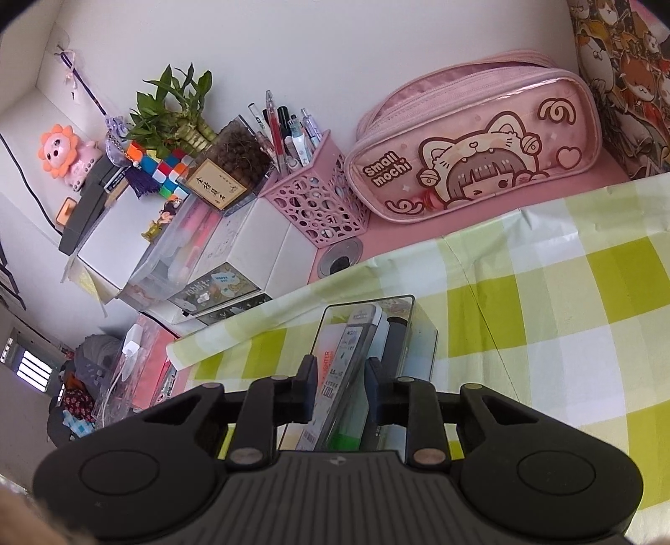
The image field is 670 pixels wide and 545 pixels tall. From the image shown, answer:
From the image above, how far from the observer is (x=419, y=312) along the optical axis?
0.637ft

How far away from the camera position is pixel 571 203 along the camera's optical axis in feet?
0.543

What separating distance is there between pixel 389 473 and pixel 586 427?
0.144 metres

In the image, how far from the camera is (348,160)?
0.245 m

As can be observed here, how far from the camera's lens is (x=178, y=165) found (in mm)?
320

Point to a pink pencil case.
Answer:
[473,159]

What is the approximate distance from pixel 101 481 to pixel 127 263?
339 millimetres

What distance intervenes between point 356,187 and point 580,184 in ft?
0.663

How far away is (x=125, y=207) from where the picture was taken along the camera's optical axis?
0.307 meters

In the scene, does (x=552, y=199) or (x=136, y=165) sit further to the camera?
(x=136, y=165)

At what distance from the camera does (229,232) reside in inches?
12.37

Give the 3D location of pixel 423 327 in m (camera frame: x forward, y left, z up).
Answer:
(0.198, -0.056, -0.024)

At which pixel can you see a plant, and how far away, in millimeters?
[180, 112], 269 millimeters

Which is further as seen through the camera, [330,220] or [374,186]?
[330,220]

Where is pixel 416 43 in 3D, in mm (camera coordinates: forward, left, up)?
(216, -74, 231)

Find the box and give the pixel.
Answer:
[418, 335]

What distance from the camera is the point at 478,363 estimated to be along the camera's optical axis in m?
0.182

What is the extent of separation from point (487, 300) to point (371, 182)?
13.8 centimetres

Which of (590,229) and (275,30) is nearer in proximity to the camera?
(590,229)

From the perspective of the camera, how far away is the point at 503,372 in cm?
16.8
